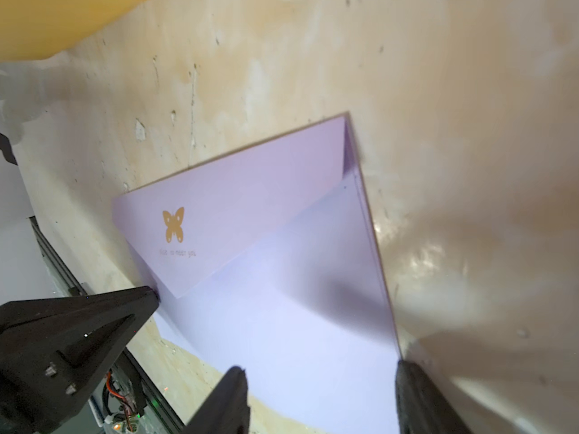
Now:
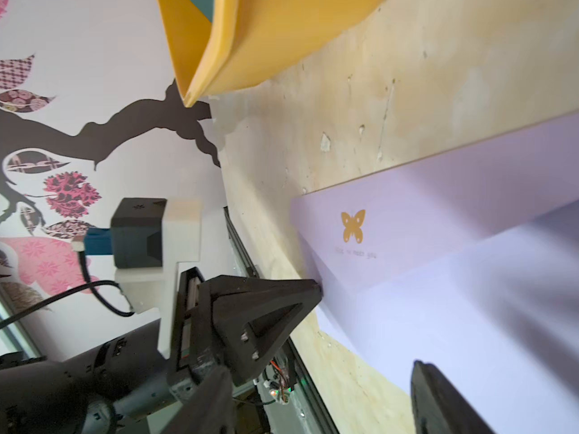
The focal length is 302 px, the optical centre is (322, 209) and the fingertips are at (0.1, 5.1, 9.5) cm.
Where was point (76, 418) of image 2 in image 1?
out of view
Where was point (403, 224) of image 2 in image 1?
[219, 218]
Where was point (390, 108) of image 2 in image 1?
[196, 94]
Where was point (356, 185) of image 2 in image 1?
[175, 181]
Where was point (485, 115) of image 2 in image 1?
[269, 106]
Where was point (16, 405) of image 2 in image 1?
out of view
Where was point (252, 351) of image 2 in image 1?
[65, 385]
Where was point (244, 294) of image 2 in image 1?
[47, 319]
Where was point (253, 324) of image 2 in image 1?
[66, 352]
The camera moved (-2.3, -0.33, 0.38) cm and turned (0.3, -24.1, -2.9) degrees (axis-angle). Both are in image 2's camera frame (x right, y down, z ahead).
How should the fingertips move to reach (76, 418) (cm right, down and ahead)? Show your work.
Same point in image 1: out of view, so can't triangulate
Depth by eye: about 18.0 cm
Right of the camera: about -14.7 cm
Down from the camera: about 11.7 cm
From the fingertips = (right, down, depth) - fingertips = (-14.7, 11.7, 18.0) - (0.1, 5.1, 9.5) = (-14.8, 6.6, 8.5) cm
Is that point where the fingertips would close? no
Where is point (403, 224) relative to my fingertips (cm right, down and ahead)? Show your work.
Same point in image 1: (219, 218)
Lens distortion: small
With the camera's turn undone = (219, 218) rotated by (-0.3, 24.1, 2.9) degrees = (349, 217)
Parallax in x = 349 - 403 = -54 px
Pixels from centre = 349 - 322 = 27 px
Depth = (focal length * move right - pixels from centre * move ahead) / parallax = (302 * (-2.3) - 27 * 0.38) / (-54) = (-694.6 - 10.26) / (-54) = -704.86 / (-54) = 13.1 cm
Right of the camera = (x - centre x) * depth / focal length = (403 - 322) * 13.1 / 302 = 3.5 cm
Down from the camera = (y - centre y) * depth / focal length = (224 - 209) * 13.1 / 302 = 0.7 cm
From the fingertips = (right, down, depth) - fingertips = (3.5, 0.7, 13.1) - (0.1, 5.1, 9.5) = (3.4, -4.4, 3.6) cm
Is that point where the fingertips would close? no
